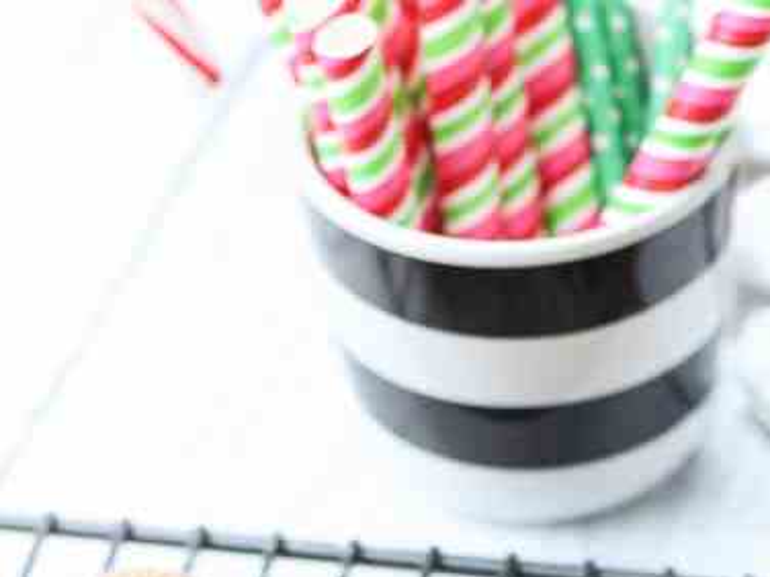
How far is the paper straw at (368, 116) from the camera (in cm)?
80.9
